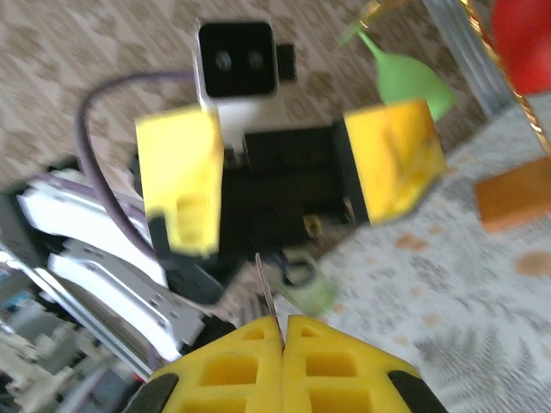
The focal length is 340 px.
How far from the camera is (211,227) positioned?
0.413ft

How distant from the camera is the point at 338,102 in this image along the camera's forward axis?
2.463 feet

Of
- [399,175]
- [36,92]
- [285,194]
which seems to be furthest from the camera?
[36,92]

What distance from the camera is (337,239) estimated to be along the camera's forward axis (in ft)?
2.487

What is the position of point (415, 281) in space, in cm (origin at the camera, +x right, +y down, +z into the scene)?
(19.7, 10.8, 48.0)

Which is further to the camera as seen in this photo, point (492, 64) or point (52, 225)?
point (492, 64)

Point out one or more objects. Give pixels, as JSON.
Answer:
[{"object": "slim dark metal key", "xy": [264, 284]}]

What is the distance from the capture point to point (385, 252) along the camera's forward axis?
23.25 inches

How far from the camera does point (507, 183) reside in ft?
1.611

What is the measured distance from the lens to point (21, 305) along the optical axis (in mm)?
951

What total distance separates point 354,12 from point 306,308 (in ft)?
2.047

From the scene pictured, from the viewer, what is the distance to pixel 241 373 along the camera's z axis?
7.3 centimetres

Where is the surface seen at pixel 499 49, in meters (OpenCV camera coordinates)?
(0.214, -0.151, 0.321)

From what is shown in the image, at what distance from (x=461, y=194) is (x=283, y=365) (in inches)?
23.93

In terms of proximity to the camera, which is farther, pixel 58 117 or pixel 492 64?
pixel 492 64

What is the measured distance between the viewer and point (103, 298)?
1.338 feet

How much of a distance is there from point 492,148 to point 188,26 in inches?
25.61

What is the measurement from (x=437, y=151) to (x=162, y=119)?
0.103 m
